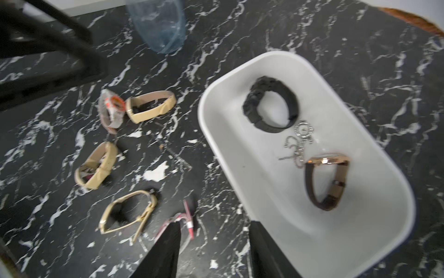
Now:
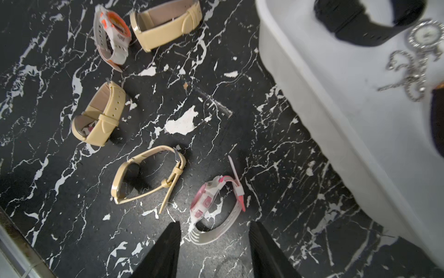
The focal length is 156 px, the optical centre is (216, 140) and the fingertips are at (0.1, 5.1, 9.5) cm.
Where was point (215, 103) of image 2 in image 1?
[180, 160]
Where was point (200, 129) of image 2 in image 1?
[168, 178]
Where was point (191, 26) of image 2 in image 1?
[167, 110]
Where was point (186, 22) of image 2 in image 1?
[163, 108]
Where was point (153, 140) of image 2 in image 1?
[134, 184]
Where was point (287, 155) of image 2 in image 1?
[225, 199]
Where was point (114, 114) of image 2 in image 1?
[107, 167]
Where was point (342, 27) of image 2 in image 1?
[255, 122]
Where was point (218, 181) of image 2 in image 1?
[177, 217]
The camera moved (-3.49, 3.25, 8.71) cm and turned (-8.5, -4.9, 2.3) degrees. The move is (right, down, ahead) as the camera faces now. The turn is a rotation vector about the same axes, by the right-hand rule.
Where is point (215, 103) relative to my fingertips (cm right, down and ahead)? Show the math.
Match in image 1: (180, 160)
Lens distortion: small, but non-square pixels can throw off triangulation
Estimated depth ≈ 17.3 cm
Right of the camera ≈ -0.1 cm
Down from the camera ≈ -3.8 cm
Offset = (right, down, depth) - fingertips = (-0.1, -3.8, 17.3) - (0.1, 5.1, 9.5) = (-0.2, -8.9, 7.8) cm
Between the fingers? no
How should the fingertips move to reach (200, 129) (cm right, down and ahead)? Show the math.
Match in image 1: (168, 178)
Lens distortion: small, but non-square pixels can throw off triangulation
Estimated depth ≈ 17.2 cm
Right of the camera = (x - centre x) · depth / focal length = (200 - 216) · 17.2 / 156 = -1.8 cm
Down from the camera = (y - centre y) · depth / focal length = (129 - 140) · 17.2 / 156 = -1.2 cm
Offset = (right, down, depth) - fingertips = (-1.8, -1.2, 17.2) - (0.1, 5.1, 9.5) = (-1.9, -6.3, 7.7) cm
Between the fingers? no
